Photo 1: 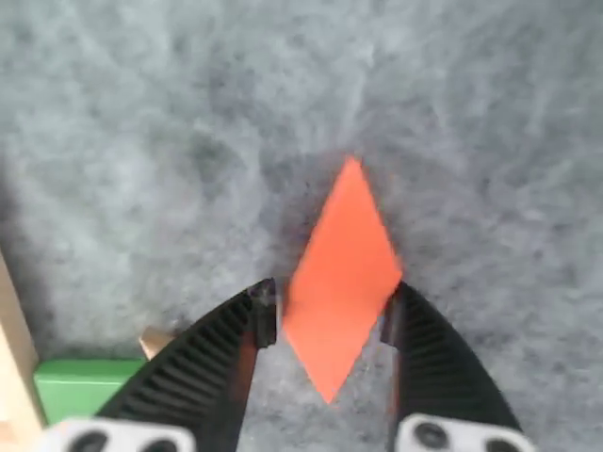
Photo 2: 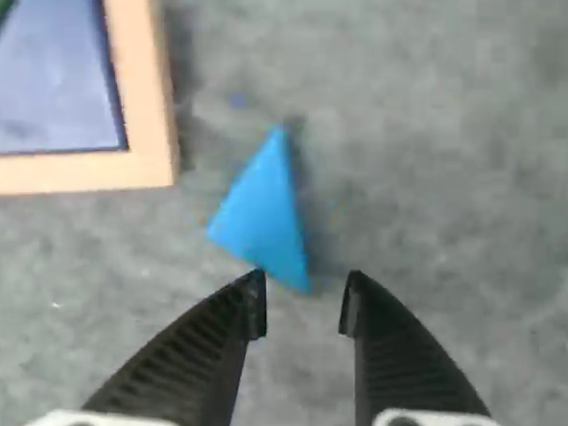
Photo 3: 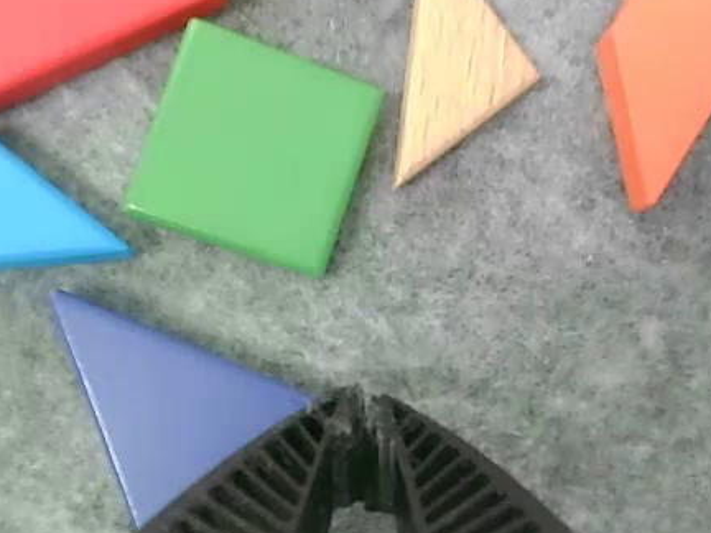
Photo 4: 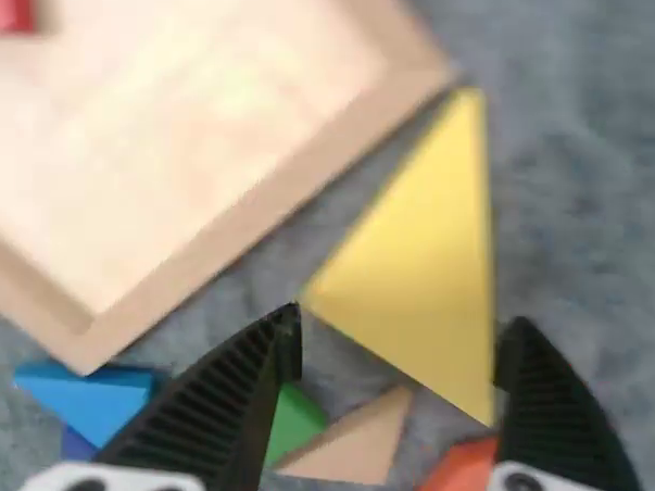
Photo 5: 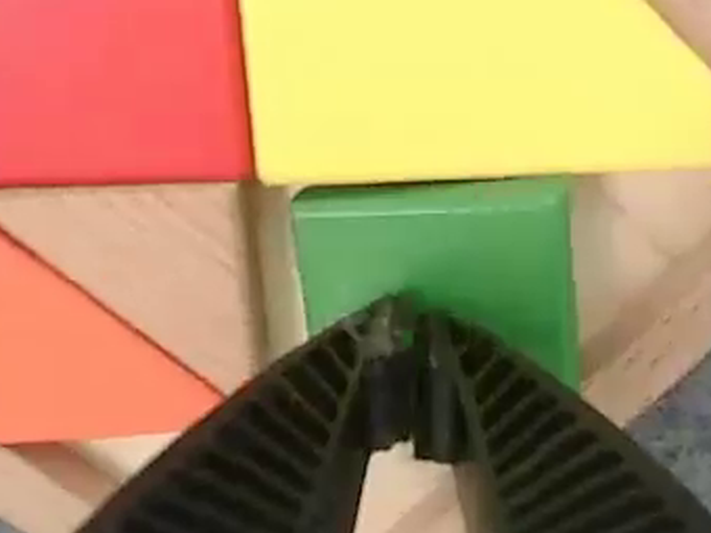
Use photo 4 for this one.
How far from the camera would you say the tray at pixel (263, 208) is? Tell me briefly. The camera is 0.124 metres from the tray at pixel (263, 208).
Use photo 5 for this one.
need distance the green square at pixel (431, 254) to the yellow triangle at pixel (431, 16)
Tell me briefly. 0.031 metres or so.
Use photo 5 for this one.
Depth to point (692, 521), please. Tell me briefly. About 0.089 metres.
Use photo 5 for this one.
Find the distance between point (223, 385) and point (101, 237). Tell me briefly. 0.026 metres or so.
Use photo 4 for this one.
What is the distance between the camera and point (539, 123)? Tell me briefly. It's roughly 0.124 metres from the lens.
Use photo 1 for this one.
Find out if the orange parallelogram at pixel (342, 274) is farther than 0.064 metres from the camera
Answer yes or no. Yes
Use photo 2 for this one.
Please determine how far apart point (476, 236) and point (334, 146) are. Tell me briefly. Around 0.048 metres.
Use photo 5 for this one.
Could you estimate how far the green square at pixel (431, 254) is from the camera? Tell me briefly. The camera is 0.123 metres from the green square at pixel (431, 254).
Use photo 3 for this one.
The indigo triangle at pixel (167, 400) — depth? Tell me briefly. Roughly 0.124 metres from the viewpoint.
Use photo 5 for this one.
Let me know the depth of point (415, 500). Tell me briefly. Roughly 0.149 metres.
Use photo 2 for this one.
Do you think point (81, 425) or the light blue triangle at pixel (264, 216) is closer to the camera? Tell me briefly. Point (81, 425) is closer to the camera.
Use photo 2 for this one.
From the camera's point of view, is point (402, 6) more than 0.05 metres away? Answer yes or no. Yes
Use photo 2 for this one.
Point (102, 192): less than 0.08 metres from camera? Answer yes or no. No
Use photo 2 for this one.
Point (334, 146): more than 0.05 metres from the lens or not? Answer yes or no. Yes
